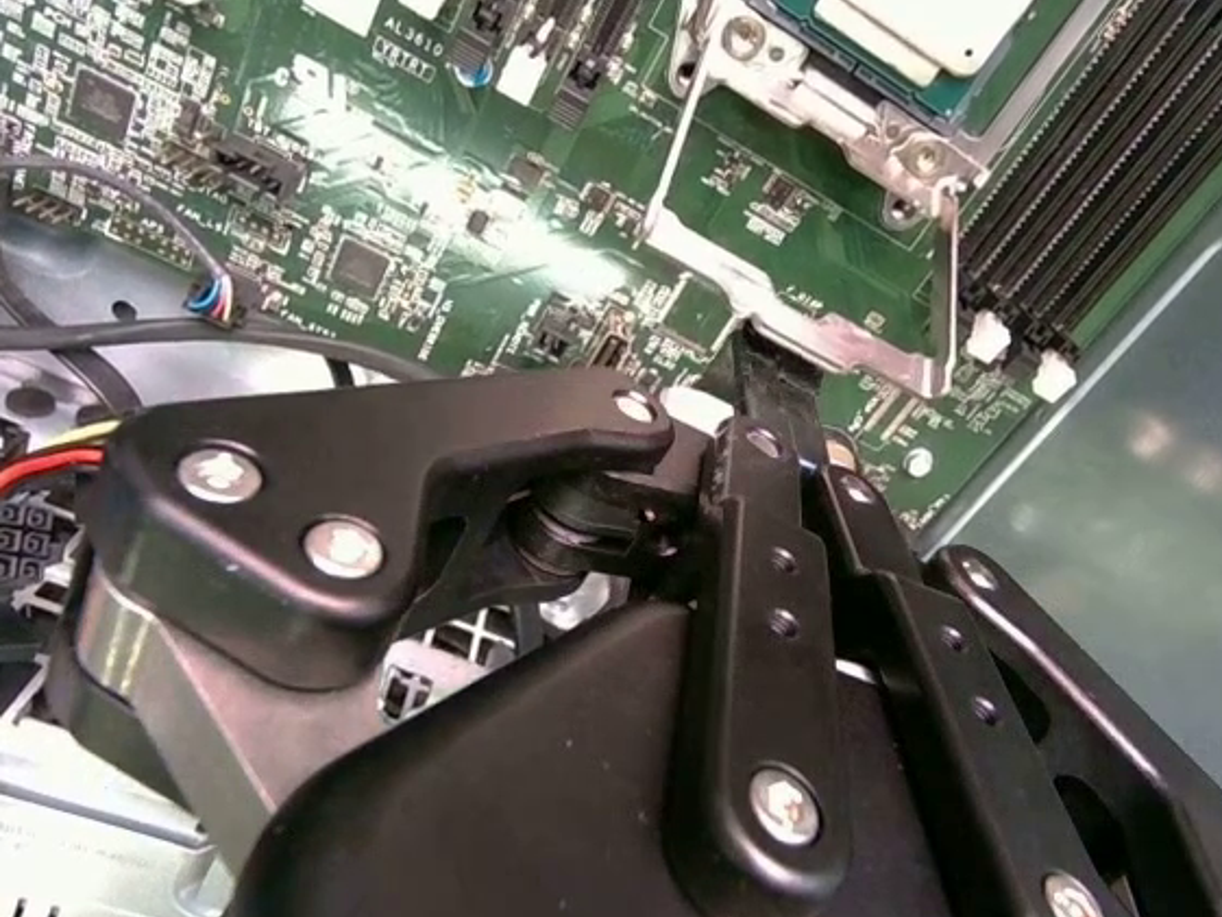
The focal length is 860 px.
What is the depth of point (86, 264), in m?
0.208
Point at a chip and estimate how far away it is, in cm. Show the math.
Pixel: (99, 103)
Opposite edges: (88, 132), (112, 81)
Span in the image = √((112 − 88)² + (132 − 81)²) = 56 px
Actual span ≈ 1.2 cm
Distance = focal length × actual span ÷ span in the image = 860 × 1.2 ÷ 56 = 18.4 cm
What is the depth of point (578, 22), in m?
0.170
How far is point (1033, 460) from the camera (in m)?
0.221
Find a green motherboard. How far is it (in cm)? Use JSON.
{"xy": [443, 223], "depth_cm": 19.3}
